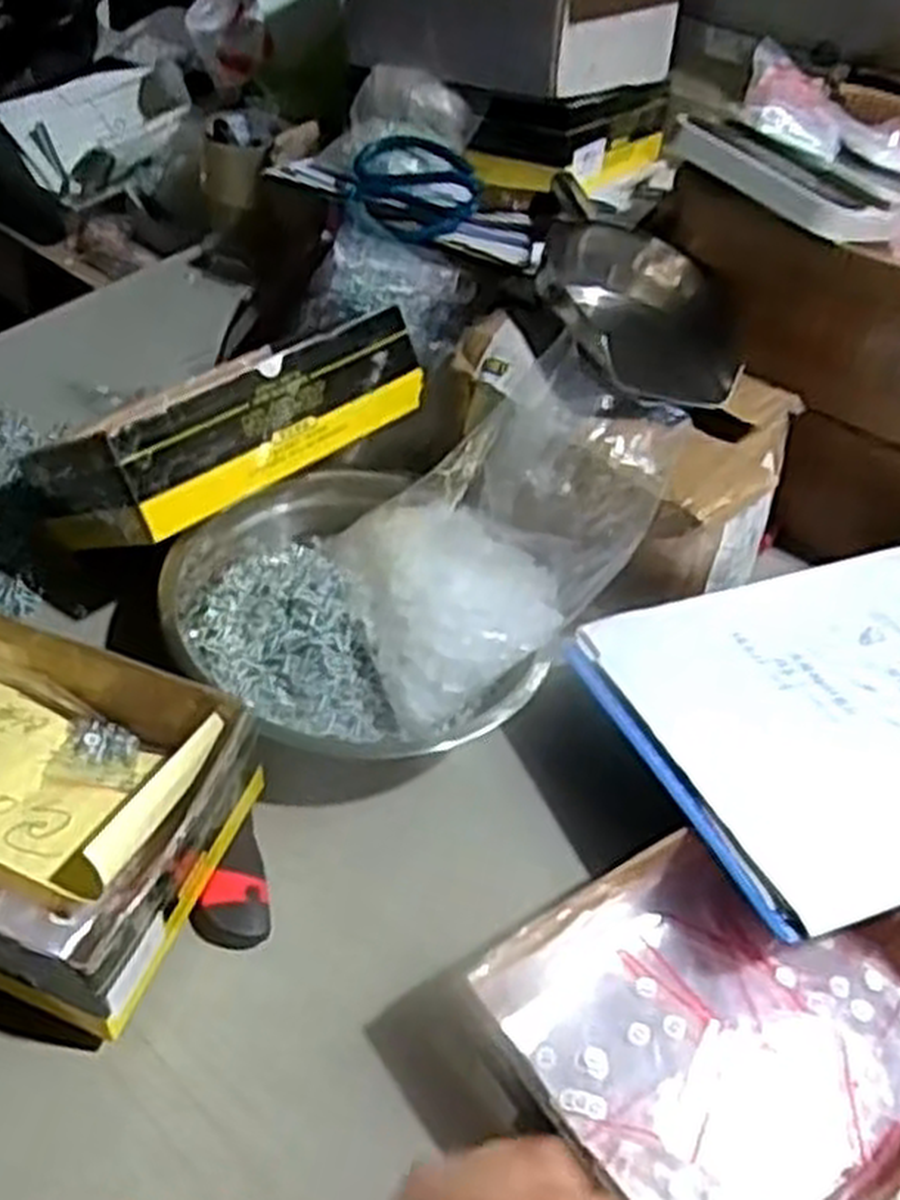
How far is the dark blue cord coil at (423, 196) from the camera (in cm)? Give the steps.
Opposite edges: (348, 190), (482, 190)
Actual size: about 11.2 cm
Size in pixels = 482 - 348 = 134 px
Focal length: about 1070 px
Distance = focal length * actual size / size in pixels = 1070 * 11.2 / 134 = 89.4 cm
